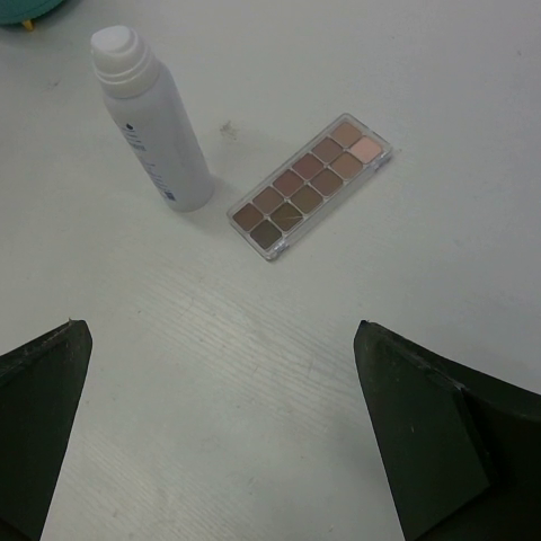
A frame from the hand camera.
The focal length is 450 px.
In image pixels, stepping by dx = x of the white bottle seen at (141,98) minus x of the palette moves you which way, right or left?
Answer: left
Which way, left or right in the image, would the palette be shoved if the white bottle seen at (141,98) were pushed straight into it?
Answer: right
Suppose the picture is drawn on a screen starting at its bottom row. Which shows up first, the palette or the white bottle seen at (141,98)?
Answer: the palette
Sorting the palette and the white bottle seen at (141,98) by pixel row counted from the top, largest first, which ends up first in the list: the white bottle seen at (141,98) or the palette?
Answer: the palette
